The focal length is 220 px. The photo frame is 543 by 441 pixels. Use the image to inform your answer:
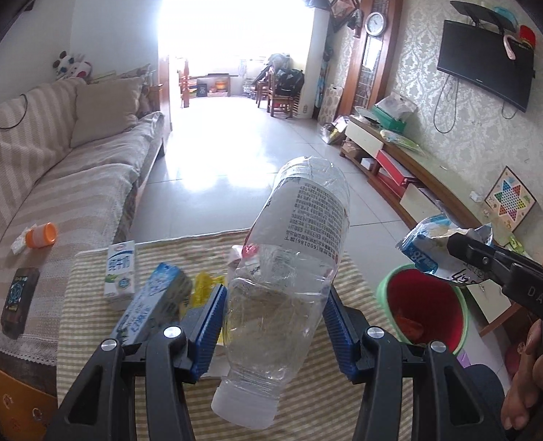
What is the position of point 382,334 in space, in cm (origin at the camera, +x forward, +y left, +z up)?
(7.0, -4.2, -4.3)

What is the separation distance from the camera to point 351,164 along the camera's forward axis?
1865 millimetres

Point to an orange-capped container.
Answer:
(41, 235)

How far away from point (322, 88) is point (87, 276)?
10.563 ft

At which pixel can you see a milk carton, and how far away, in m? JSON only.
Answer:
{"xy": [121, 273], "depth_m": 0.276}

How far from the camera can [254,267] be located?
0.352 feet

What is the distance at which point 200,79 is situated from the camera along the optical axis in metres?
3.583

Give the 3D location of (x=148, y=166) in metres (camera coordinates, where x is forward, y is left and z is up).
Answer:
(1.035, 0.651, 0.296)

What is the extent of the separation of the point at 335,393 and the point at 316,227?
0.247 m

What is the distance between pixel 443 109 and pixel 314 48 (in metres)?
1.900

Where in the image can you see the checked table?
(310, 426)

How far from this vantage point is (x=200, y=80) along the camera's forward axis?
3.590 metres

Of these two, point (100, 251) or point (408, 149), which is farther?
point (408, 149)

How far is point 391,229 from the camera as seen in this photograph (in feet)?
4.014

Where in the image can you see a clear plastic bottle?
[292,273]

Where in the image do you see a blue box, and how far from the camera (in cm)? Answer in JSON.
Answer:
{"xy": [150, 306], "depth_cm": 23.9}

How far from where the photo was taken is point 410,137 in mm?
1535

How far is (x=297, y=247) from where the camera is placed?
0.357 feet

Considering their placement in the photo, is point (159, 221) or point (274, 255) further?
point (159, 221)

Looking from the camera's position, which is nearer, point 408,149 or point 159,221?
point 159,221

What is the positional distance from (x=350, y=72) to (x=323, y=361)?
269.2 centimetres

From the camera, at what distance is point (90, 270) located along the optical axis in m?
0.306
